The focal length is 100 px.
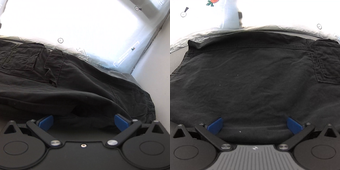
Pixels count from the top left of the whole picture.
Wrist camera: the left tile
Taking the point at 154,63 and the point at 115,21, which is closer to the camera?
the point at 115,21

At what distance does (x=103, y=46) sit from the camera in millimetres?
488

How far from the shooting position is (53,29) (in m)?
0.383

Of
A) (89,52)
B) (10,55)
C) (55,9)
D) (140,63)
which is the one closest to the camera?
(10,55)

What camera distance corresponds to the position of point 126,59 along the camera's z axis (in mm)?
553

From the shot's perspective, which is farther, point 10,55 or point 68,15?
point 68,15

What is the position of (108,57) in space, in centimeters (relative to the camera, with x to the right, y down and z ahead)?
(13.3, -16.0, 53.1)

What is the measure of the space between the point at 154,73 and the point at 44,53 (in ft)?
1.895

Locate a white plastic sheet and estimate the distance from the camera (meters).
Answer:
(82,26), 0.401 meters

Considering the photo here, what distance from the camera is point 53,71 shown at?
0.738 feet

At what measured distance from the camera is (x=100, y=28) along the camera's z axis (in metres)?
0.417

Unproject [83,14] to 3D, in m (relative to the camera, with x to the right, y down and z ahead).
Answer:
(-0.007, -0.324, 0.354)

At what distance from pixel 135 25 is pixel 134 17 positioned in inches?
1.88

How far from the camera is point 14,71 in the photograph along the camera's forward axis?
0.184 m

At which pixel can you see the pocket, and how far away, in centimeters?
[21,60], 20.5 centimeters

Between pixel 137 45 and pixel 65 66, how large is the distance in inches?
19.27

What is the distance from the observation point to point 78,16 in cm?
35.8

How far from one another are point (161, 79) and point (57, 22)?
61.5cm

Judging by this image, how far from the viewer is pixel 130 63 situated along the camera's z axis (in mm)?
579
